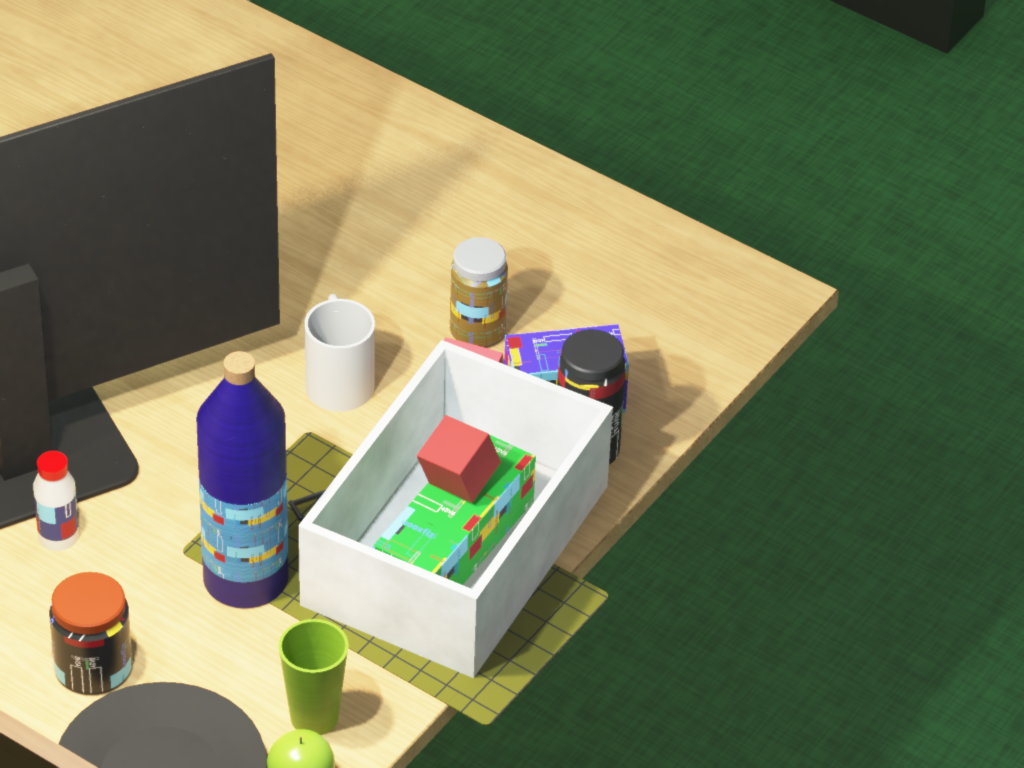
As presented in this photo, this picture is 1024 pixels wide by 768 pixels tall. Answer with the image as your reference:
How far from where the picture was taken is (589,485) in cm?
407.8

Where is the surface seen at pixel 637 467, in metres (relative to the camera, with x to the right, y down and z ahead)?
(0.133, 0.088, 4.162)

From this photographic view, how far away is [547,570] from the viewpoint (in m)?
4.050

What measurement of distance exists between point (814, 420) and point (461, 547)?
136.2 centimetres

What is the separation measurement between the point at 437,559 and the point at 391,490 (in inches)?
6.79

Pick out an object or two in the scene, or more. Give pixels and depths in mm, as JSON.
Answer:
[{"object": "cube", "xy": [458, 458], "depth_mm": 3976}, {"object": "cup", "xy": [313, 673], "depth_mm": 3810}]

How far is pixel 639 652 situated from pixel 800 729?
0.231 m

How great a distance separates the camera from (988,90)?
574.2 centimetres

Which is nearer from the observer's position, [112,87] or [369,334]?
[369,334]

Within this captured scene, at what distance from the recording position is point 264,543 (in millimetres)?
3945

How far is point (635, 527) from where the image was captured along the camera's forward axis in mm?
5118

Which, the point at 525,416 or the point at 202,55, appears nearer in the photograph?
the point at 525,416

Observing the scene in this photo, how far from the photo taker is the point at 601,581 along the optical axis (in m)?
5.051

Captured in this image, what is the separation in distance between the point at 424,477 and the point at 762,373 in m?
0.403

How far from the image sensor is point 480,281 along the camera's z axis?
420.8 centimetres

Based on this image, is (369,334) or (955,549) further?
(955,549)

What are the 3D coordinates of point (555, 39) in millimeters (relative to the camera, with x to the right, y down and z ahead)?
(64, -507, 5795)

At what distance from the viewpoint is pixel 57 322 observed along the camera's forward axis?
4.028 metres
